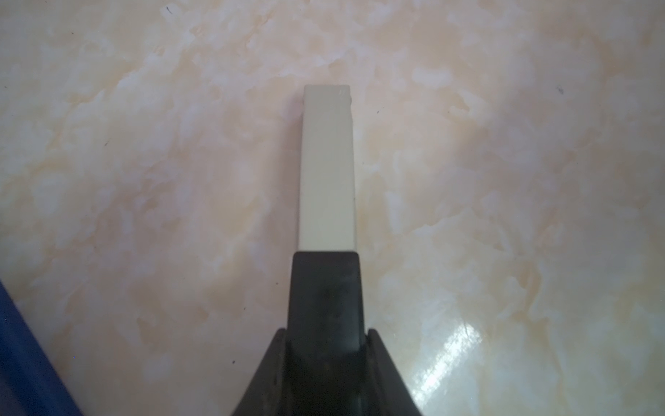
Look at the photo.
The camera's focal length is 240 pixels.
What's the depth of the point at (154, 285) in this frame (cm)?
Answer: Approximately 13.8 cm.
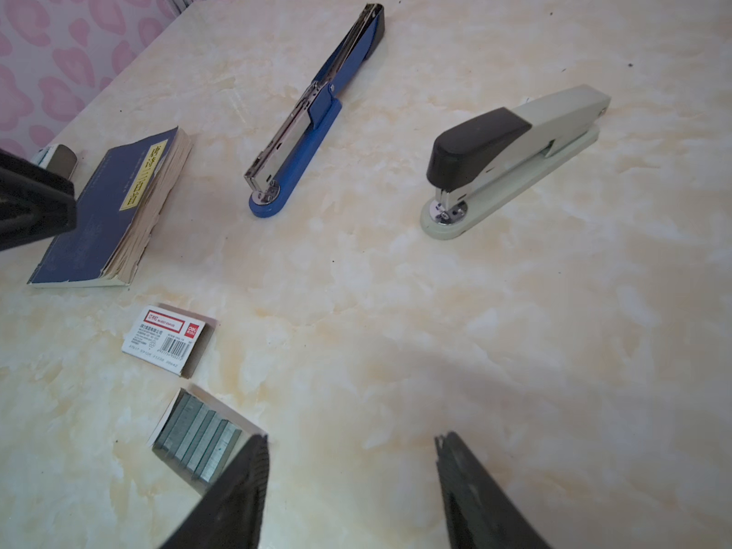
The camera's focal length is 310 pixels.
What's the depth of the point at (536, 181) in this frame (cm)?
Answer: Approximately 24.7 cm.
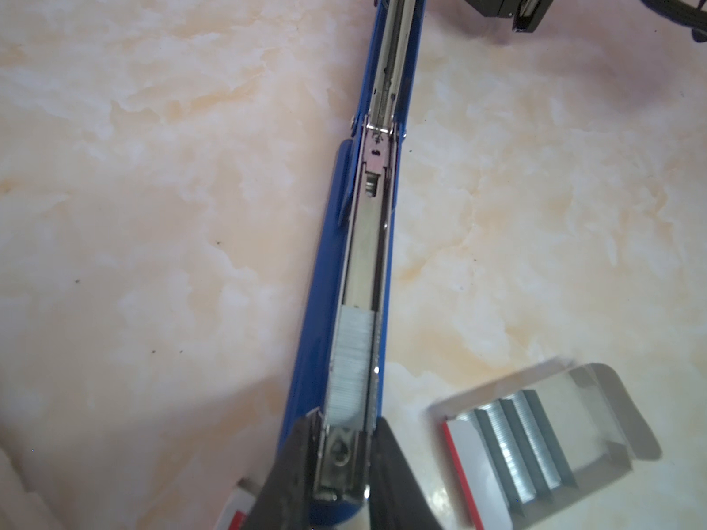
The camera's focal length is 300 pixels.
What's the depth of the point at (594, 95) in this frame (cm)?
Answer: Approximately 22.5 cm.
